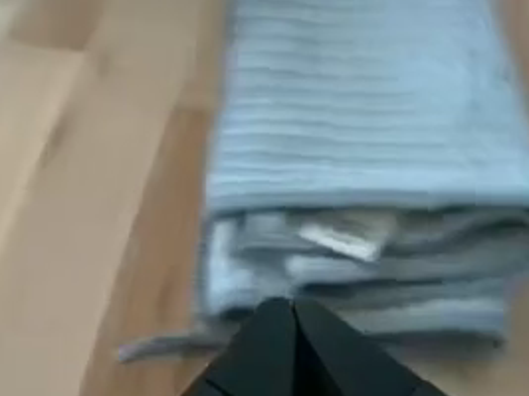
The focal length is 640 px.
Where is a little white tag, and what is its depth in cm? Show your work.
Position in the image: (349, 232)
Endpoints: (300, 228), (391, 238)
Apparent size = sqrt((391 - 300)^2 + (238 - 228)^2) = 92 px
Real size: about 2.6 cm
Depth = focal length * real size / apparent size = 640 * 2.6 / 92 = 18.1 cm
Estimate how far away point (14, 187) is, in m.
0.243
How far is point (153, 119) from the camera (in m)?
0.257
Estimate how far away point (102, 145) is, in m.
0.252
